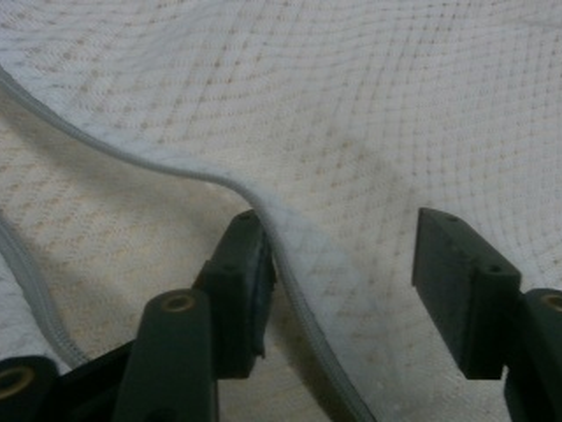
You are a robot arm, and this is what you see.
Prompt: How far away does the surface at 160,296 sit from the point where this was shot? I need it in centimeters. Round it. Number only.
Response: 7

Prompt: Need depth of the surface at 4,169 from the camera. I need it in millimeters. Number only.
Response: 112

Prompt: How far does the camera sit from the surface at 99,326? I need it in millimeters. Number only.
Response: 88

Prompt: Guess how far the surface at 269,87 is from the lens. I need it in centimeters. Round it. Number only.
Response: 13

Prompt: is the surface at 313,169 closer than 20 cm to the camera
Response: yes

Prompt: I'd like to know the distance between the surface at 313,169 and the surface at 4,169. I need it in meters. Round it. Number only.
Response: 0.09

